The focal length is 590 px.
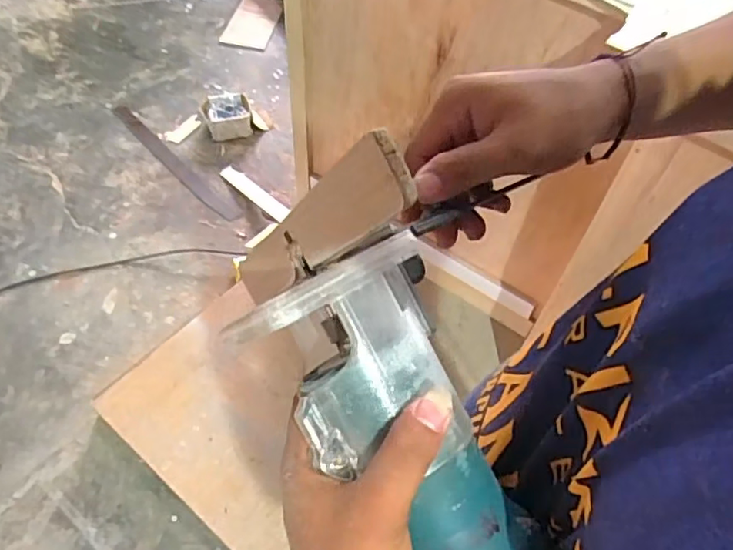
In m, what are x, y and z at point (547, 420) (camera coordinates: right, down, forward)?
(0.093, 0.075, 0.304)

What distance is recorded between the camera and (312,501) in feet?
0.877

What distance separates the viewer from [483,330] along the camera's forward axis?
1.641 m

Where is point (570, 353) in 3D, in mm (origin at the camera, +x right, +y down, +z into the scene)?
(106, 41, 306)

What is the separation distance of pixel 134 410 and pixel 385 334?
1.251m

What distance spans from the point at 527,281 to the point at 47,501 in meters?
1.232

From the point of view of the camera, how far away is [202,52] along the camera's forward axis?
2349mm

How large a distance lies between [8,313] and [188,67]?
115.7cm

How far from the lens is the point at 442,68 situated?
3.871 ft

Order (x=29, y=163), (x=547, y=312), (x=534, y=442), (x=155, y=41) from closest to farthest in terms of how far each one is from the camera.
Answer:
(x=534, y=442), (x=547, y=312), (x=29, y=163), (x=155, y=41)

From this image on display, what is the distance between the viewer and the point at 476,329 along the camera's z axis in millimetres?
1637

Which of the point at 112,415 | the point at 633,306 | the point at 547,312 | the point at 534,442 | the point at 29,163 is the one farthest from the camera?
the point at 29,163

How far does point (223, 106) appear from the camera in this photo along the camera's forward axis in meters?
2.043

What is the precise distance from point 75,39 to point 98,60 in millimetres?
180

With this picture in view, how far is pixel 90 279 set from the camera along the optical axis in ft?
5.565

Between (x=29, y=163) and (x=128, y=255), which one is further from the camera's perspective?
(x=29, y=163)

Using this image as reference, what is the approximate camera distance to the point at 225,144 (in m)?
2.002

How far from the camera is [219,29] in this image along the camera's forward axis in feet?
7.909

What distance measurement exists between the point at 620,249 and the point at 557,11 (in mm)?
410

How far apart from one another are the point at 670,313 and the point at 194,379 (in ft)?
4.439

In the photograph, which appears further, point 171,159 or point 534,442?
point 171,159

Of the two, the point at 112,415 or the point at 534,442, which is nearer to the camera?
the point at 534,442

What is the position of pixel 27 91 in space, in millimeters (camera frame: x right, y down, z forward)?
(-1246, -675, 2168)
